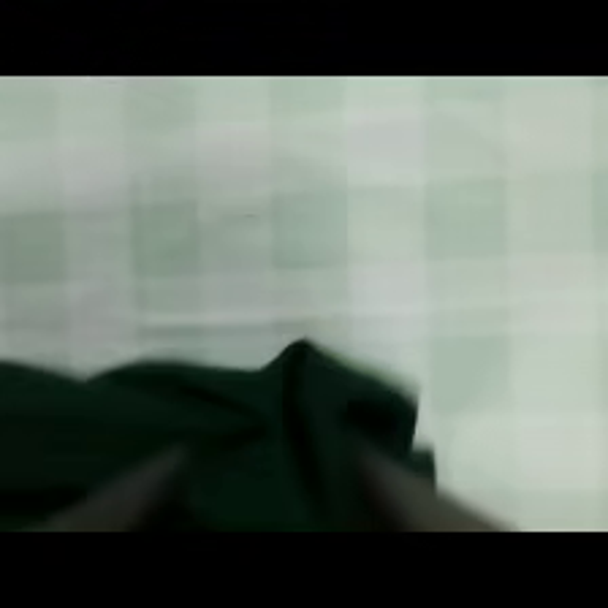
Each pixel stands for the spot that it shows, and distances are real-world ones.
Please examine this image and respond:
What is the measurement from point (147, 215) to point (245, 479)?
0.512 feet

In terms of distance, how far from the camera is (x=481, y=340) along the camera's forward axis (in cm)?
31.7

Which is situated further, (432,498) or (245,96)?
(245,96)

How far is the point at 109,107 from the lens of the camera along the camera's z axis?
343 mm

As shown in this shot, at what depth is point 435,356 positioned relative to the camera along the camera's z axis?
0.322 metres

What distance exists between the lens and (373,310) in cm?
32.6

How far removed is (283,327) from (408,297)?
0.067 metres

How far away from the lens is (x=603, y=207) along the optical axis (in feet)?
0.994

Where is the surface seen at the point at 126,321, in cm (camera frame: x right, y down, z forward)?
(-7.8, -0.9, 35.0)

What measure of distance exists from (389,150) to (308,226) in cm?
5.6

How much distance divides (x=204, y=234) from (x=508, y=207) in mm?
157

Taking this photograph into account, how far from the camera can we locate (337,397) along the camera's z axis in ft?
1.108

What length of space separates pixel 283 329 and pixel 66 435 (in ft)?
0.455

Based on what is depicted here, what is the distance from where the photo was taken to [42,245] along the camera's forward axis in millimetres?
357

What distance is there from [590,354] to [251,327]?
17.2 cm

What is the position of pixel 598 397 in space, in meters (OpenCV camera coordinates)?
(0.166, 0.030, 0.309)

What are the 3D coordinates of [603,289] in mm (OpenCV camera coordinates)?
(166, -24, 306)

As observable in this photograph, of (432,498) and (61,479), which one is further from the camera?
(61,479)

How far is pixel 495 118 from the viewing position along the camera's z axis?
30.9 centimetres

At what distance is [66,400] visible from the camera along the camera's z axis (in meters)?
0.356
